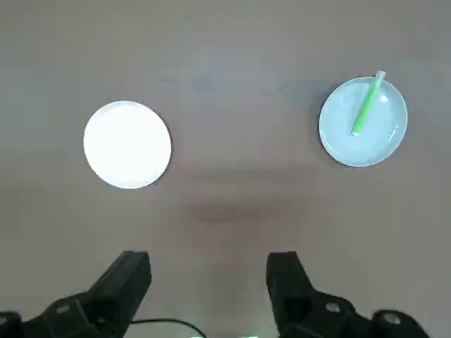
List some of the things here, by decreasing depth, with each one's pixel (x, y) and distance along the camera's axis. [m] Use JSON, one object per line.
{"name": "white round plate", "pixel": [127, 144], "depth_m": 0.581}
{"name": "light blue plate", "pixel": [385, 129], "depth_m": 0.575}
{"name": "green marker", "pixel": [363, 116], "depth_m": 0.559}

